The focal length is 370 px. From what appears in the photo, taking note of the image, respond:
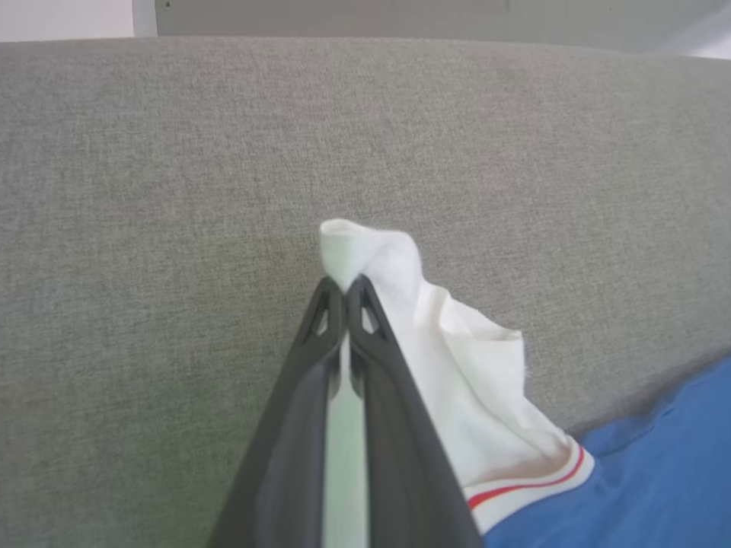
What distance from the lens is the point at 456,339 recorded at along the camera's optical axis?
0.152 metres

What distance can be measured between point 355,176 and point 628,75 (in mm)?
200

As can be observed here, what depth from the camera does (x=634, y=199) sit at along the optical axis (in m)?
0.204

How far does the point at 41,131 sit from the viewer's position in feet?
0.397

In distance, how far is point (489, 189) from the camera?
17.5cm

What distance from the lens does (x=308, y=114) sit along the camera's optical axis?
0.509 ft

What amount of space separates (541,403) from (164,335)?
0.502ft

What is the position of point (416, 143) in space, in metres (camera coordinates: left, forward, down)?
(-0.023, 0.168, -0.059)

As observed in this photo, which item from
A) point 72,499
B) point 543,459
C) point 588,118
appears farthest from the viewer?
point 588,118

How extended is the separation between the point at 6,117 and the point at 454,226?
180mm

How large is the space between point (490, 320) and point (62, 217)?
16.9 centimetres

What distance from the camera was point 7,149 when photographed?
0.381 feet

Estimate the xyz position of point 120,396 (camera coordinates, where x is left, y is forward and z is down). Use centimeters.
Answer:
(8.1, 11.6, 4.1)

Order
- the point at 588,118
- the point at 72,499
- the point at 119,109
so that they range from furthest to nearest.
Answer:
the point at 588,118 > the point at 119,109 > the point at 72,499

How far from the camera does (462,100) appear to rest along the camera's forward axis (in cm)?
18.3

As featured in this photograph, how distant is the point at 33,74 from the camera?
0.124m

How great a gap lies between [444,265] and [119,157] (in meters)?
0.135

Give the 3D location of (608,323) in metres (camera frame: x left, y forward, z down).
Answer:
(-0.114, 0.183, 0.023)

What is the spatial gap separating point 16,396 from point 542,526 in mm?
199

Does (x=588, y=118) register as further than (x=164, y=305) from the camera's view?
Yes

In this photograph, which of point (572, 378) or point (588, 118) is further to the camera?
point (588, 118)

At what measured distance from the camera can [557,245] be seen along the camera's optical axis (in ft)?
0.594

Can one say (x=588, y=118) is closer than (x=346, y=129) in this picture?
No
